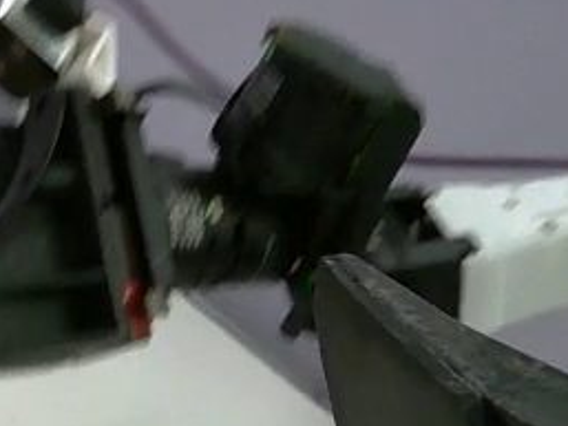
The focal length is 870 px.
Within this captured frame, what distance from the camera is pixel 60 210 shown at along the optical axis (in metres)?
0.305

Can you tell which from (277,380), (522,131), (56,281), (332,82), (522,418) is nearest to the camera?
(522,418)

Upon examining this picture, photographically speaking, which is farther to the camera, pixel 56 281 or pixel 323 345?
pixel 56 281

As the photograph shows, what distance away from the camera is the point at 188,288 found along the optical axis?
1.184ft

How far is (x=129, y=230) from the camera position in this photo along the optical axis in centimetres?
31.4

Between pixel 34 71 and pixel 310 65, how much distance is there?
0.116 metres

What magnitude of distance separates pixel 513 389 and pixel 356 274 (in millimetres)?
44

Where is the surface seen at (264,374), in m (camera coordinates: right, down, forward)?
(-0.021, 0.154, 0.841)

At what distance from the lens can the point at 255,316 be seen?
0.910 metres

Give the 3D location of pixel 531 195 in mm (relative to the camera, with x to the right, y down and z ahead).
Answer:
(115, -9, 434)

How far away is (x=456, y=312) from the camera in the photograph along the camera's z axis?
409 millimetres

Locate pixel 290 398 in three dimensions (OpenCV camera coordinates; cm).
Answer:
(0.4, 17.5, 83.7)

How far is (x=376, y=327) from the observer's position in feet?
0.369

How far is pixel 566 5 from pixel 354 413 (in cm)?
69.9

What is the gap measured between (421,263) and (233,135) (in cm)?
10.0

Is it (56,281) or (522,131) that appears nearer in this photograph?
(56,281)

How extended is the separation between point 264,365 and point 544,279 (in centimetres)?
47.1

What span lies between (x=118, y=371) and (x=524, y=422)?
66.7cm

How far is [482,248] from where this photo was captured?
404 millimetres

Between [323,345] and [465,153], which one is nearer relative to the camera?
[323,345]

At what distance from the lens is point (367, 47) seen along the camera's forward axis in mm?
813

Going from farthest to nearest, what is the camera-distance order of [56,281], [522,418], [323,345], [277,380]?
[277,380] > [56,281] > [323,345] > [522,418]

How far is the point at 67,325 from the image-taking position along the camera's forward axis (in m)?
0.292
